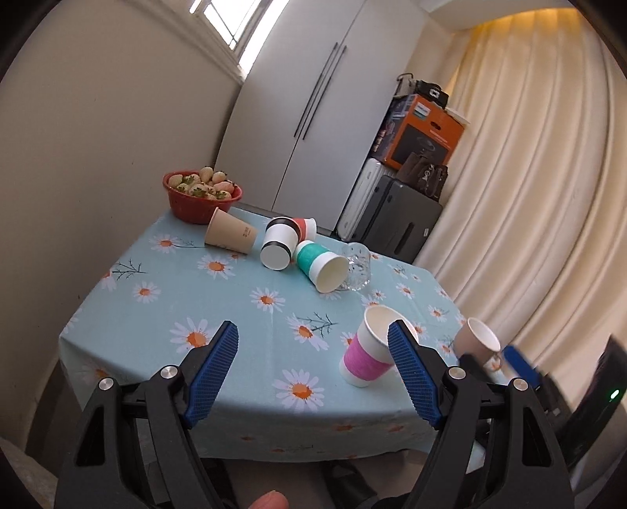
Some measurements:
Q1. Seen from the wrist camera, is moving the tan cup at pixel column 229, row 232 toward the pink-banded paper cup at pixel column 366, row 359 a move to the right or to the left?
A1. right

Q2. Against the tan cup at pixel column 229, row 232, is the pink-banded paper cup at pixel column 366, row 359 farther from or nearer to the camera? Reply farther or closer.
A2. closer

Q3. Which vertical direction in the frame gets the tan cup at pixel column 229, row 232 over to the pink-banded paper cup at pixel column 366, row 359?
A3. down

